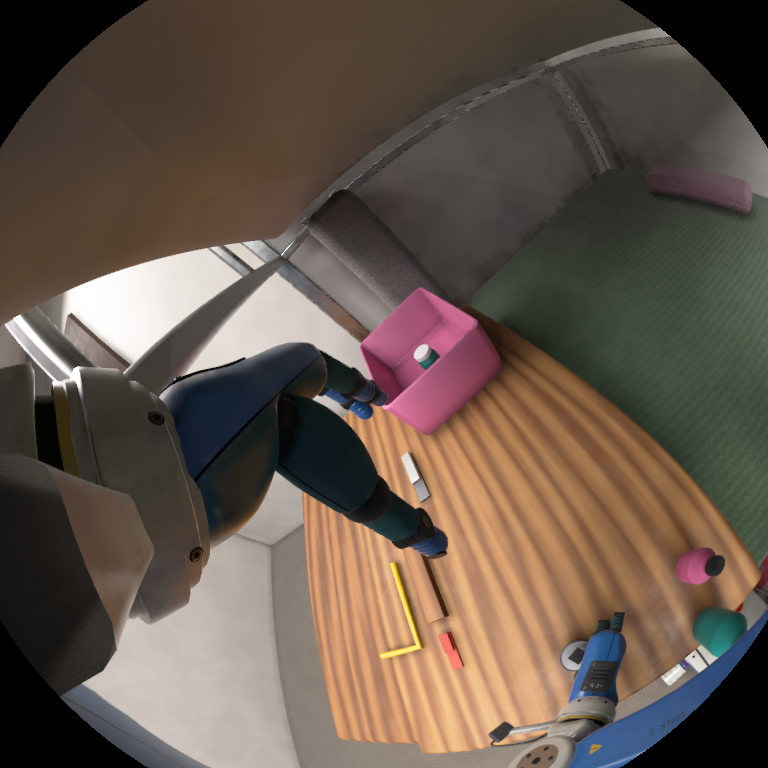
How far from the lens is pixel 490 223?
1.138m

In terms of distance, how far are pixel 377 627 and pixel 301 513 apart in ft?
5.565

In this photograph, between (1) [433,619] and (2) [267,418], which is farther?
(1) [433,619]

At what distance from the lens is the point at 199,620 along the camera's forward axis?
107.8 centimetres

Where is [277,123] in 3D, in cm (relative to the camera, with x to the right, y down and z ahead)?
(-8.7, -21.2, 13.6)

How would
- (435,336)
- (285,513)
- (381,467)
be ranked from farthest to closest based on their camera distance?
1. (285,513)
2. (435,336)
3. (381,467)

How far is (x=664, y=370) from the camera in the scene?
1.337 ft

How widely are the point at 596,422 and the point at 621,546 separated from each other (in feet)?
0.743

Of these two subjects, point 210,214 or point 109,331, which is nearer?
point 210,214

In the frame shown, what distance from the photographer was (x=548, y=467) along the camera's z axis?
0.414 metres

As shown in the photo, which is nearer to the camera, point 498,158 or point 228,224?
point 228,224

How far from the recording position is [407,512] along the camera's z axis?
0.108 meters

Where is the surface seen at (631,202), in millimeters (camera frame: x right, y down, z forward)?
(1124, -824, 658)

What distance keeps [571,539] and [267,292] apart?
1.307 m

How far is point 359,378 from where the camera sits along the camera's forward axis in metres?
0.172

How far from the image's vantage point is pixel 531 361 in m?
0.566

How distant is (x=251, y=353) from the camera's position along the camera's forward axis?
1.215 m

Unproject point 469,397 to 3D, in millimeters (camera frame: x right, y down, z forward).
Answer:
(205, 32, 629)

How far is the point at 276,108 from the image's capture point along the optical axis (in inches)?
4.43

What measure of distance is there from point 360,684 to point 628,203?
6.403ft

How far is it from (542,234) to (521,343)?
84.6cm

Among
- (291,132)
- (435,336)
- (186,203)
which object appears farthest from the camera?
(435,336)

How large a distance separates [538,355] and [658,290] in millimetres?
520
